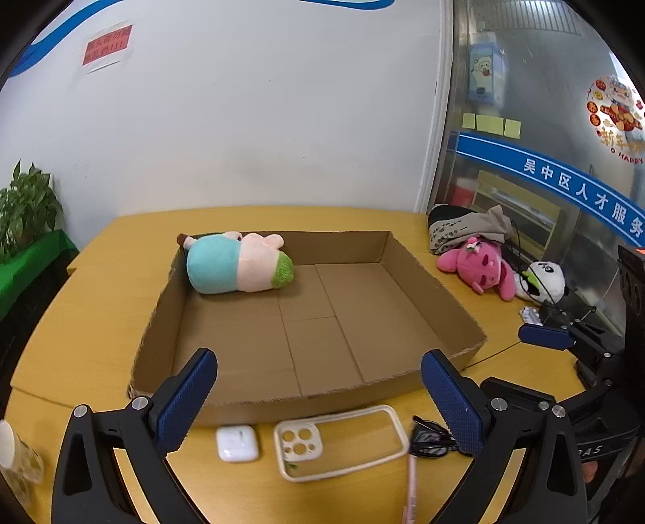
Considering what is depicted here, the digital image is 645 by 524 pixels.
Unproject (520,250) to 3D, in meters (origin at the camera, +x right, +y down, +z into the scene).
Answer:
(0.741, -0.101, 0.687)

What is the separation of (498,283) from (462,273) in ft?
0.347

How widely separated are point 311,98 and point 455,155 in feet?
2.301

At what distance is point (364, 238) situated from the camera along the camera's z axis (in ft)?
1.771

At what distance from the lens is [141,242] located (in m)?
0.567

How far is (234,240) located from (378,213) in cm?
71.7

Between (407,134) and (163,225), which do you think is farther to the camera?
(407,134)

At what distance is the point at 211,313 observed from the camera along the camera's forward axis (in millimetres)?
375

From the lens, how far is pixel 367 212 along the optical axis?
3.166 ft

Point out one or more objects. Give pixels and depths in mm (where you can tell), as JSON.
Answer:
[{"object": "pink plush", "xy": [482, 266], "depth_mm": 507}, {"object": "clear phone case", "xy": [342, 437]}, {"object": "shallow cardboard box", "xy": [423, 278], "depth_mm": 434}, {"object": "white earbud case", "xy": [237, 443], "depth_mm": 203}, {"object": "panda plush", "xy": [544, 280]}]

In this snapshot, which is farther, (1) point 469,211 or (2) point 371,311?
(1) point 469,211

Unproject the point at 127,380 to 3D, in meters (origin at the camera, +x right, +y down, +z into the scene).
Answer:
(-0.262, 0.141, 0.243)

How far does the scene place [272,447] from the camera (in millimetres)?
223

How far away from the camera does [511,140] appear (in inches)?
24.12

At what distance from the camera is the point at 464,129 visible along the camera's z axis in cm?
82.8

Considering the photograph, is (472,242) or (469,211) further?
(469,211)

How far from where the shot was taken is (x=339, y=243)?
0.531 m

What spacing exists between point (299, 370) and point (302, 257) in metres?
0.272
